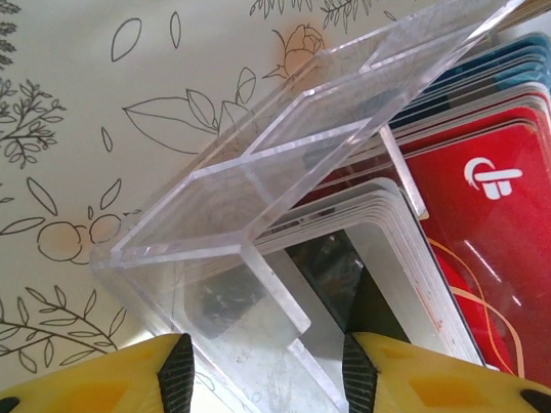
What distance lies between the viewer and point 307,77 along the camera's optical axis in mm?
125

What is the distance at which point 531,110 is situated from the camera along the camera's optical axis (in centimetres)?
7.1

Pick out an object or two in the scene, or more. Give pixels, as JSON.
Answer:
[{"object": "clear acrylic box", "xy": [237, 178]}]

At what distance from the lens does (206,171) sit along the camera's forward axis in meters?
0.10

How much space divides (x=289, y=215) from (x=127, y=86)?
5.1 cm

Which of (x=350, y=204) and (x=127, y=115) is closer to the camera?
(x=350, y=204)

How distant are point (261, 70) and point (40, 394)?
0.313 ft

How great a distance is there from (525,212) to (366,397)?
0.153ft

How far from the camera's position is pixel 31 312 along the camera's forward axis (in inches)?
3.37

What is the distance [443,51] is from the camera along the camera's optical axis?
0.08 m

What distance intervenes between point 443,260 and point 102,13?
0.10 metres

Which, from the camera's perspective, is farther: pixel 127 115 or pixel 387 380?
pixel 127 115

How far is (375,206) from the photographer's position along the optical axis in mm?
74

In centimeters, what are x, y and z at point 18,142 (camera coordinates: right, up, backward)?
(-5.5, 1.3, -8.2)

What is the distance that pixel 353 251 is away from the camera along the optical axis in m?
0.08

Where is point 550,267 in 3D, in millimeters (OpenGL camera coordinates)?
(56, -13, -84)

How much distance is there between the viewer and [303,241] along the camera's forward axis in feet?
0.26

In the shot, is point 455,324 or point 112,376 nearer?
point 112,376
